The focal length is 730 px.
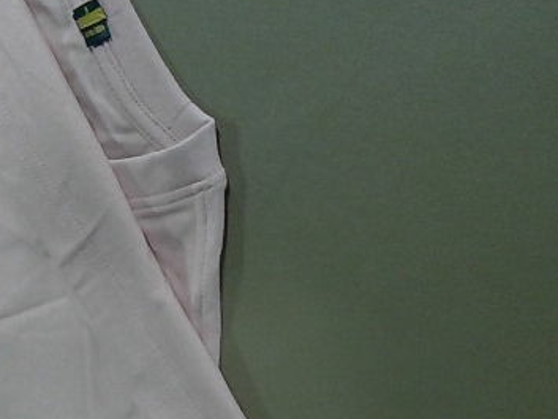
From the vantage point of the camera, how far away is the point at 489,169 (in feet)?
0.826

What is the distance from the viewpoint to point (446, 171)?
0.837 ft

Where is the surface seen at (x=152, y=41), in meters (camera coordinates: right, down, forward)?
(-0.049, -0.065, 0.277)

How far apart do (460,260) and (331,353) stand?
0.058m

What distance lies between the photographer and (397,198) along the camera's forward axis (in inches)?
10.25

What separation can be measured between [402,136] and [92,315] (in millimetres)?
142

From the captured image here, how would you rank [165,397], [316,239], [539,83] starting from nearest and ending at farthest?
[539,83] < [316,239] < [165,397]

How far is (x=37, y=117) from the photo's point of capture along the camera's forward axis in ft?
0.955

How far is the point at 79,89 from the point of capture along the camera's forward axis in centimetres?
28.8

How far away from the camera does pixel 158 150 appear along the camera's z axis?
281mm

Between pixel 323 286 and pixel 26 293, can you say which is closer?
pixel 323 286

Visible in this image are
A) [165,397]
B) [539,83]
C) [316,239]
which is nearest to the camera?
[539,83]

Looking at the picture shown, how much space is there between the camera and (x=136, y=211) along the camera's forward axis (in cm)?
28.7

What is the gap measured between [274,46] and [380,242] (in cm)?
8.1

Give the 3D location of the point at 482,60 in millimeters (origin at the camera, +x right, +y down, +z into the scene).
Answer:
(69, -50, 248)

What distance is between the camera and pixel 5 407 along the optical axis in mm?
309

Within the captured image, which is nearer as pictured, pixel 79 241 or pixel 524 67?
pixel 524 67

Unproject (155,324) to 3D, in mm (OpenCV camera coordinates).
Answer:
(-48, 45, 288)

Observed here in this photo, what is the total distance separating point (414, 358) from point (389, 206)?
54mm

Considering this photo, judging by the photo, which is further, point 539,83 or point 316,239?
point 316,239

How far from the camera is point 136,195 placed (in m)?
0.286

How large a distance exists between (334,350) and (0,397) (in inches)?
5.71

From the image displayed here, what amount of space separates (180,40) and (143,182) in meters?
0.057
